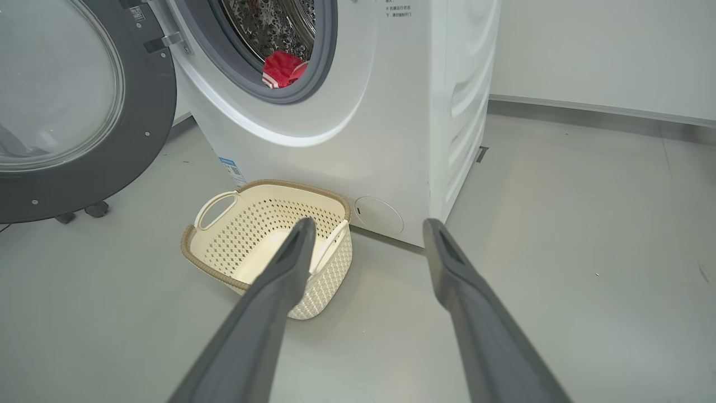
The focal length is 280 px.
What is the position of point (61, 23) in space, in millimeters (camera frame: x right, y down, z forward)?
(-411, -277, 358)

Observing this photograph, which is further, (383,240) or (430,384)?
(383,240)

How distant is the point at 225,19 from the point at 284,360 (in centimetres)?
61.7

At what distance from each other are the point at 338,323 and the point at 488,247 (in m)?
0.34

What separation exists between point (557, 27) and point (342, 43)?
646 mm

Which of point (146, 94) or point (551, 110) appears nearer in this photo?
point (146, 94)

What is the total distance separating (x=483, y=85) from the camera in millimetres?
605

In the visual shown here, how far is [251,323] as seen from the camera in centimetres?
7.1

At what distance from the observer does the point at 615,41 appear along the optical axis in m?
0.63

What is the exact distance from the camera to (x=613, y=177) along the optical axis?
65.5cm

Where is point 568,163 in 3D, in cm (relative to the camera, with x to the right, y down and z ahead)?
(55.6, -15.4, 71.7)

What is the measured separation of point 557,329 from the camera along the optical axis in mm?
440

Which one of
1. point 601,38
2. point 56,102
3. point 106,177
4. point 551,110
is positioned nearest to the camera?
point 56,102

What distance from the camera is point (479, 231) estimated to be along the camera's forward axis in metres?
0.61

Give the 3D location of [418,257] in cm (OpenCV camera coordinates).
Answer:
(12.8, 7.3, 58.3)

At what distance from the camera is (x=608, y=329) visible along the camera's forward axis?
426 millimetres

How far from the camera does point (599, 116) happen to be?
83.9 cm

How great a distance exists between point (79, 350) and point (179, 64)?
0.61 meters

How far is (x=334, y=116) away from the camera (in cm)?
45.3

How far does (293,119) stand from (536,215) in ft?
1.82

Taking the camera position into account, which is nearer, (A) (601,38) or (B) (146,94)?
(B) (146,94)

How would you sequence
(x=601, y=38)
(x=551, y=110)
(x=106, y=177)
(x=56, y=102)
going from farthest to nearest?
(x=551, y=110) > (x=601, y=38) > (x=106, y=177) > (x=56, y=102)

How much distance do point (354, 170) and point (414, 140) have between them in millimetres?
136
